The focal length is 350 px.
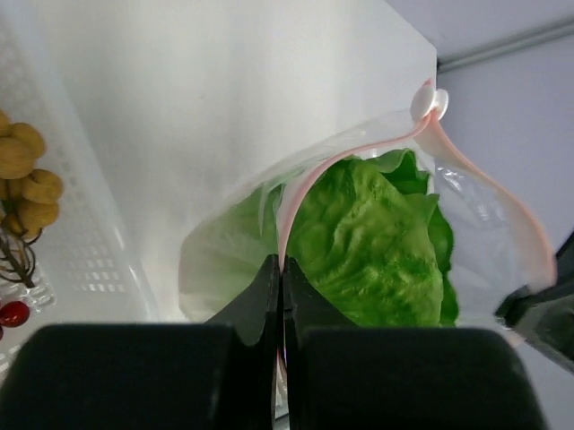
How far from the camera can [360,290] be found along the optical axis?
0.504ft

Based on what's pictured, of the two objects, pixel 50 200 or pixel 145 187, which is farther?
pixel 145 187

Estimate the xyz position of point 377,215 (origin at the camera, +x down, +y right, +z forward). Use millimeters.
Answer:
(-1, 41, 163)

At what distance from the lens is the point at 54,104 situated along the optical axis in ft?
0.70

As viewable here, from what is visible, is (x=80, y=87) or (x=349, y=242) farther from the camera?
(x=80, y=87)

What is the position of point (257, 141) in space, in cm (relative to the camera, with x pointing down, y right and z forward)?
(-9.9, -4.0, 45.6)

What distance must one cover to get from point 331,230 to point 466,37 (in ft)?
2.84

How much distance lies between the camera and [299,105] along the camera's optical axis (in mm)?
510

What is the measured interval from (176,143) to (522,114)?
0.78 m

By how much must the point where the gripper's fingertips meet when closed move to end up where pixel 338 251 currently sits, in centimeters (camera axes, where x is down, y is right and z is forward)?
(-0.5, 2.4, 0.7)

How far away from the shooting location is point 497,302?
16.6cm

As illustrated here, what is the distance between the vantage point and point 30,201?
229 millimetres

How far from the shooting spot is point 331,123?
56.2 cm

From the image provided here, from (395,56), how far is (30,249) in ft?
2.30

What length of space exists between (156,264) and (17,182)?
164 mm

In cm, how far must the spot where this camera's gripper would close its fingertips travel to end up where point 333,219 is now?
3.0

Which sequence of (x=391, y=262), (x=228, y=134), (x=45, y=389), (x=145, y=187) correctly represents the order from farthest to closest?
(x=228, y=134) → (x=145, y=187) → (x=391, y=262) → (x=45, y=389)

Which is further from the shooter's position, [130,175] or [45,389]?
[130,175]

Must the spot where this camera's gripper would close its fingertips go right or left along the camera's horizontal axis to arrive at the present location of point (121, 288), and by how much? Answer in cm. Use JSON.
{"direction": "left", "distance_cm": 11.9}

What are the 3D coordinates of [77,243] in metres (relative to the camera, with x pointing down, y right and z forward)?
(0.019, -0.157, 0.259)

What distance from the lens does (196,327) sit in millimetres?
33

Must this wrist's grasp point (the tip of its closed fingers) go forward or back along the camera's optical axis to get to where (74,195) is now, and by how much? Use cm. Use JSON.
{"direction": "forward", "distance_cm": 8.7}

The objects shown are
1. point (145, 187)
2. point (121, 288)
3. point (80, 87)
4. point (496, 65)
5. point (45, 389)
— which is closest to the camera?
point (45, 389)

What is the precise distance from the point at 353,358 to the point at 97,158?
0.35m

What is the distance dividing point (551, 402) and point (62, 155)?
94.1 centimetres

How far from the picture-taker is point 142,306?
0.25 m

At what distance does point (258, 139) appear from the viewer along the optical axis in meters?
0.46
